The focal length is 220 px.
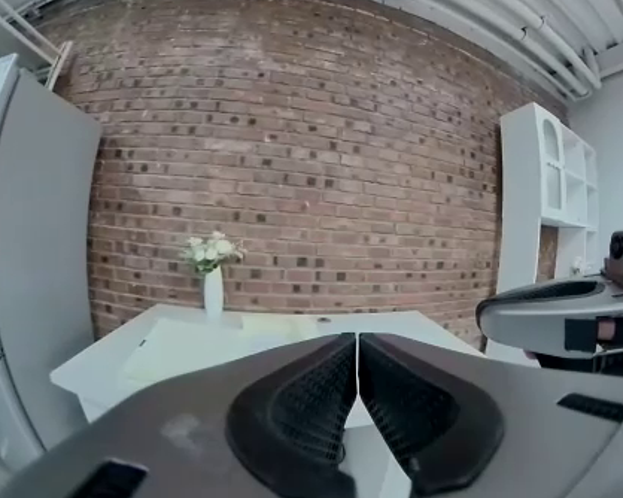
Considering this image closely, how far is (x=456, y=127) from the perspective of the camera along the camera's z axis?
98.7 centimetres

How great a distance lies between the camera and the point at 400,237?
101.3cm

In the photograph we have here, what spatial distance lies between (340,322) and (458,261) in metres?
0.728

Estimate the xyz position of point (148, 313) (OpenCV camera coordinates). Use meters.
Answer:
(-0.639, 0.260, 0.806)

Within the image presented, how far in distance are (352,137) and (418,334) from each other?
2.909 feet

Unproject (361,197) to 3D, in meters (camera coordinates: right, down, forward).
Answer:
(0.221, -0.231, 0.972)

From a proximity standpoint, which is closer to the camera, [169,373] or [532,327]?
[532,327]

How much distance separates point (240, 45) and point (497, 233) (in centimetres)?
175.3

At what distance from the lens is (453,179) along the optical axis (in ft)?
3.333

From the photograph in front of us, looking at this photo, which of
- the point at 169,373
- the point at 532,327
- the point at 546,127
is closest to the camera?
the point at 532,327

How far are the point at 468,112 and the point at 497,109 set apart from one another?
0.310 meters

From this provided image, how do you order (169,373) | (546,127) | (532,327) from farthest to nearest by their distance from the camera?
(546,127), (169,373), (532,327)

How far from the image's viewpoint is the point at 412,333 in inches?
31.36

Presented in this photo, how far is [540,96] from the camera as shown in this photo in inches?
41.23

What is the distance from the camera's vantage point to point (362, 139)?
94.2cm

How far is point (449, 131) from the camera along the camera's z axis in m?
0.984

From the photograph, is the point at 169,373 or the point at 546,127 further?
the point at 546,127

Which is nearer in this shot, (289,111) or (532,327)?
(532,327)

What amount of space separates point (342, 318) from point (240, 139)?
0.876 m

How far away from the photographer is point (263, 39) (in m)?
0.830

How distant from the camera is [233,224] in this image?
92.4 cm

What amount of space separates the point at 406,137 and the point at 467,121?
47.7cm

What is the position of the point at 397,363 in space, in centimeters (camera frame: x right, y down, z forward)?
(2.9, 4.2, 7.3)
